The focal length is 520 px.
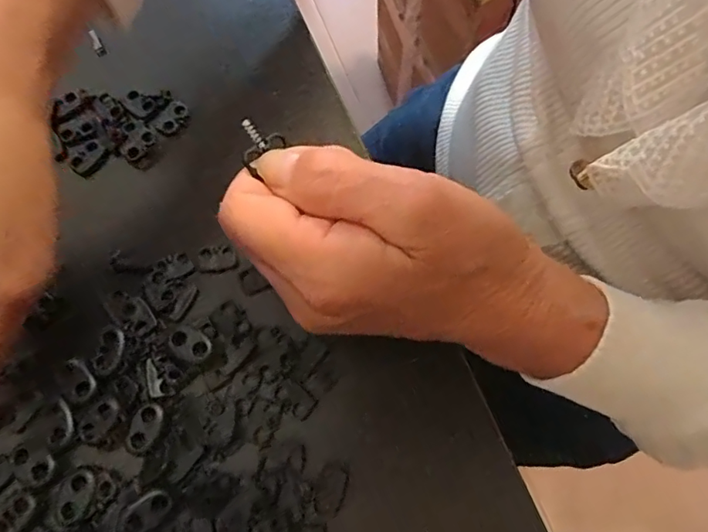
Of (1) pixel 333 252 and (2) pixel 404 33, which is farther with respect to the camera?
(2) pixel 404 33

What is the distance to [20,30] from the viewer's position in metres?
0.16

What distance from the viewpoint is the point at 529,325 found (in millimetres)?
180

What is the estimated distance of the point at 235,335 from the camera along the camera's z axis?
8.93 inches

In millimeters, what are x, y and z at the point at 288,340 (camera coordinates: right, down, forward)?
(-29, 32, 225)

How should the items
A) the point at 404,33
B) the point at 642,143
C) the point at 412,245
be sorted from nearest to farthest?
the point at 412,245 → the point at 642,143 → the point at 404,33

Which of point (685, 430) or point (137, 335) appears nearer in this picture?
point (685, 430)

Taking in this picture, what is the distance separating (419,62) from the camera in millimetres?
875

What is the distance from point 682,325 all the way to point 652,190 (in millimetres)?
54

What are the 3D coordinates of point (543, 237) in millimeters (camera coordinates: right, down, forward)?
(112, -17, 301)

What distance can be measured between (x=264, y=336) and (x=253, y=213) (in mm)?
78

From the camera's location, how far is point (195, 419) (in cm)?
21.4

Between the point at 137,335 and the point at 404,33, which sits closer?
the point at 137,335

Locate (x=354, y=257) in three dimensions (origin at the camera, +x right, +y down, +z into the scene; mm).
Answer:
(0, -3, 159)

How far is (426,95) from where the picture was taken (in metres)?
0.47

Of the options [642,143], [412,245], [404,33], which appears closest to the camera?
[412,245]

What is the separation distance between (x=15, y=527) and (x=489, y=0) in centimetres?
67.4

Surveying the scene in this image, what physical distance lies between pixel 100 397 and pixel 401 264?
0.470 ft

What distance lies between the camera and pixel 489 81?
0.35 metres

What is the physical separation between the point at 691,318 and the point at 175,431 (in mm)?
208

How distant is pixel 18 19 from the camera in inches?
6.13

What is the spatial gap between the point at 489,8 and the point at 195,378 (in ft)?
2.03

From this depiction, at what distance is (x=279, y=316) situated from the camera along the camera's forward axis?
23.1 cm
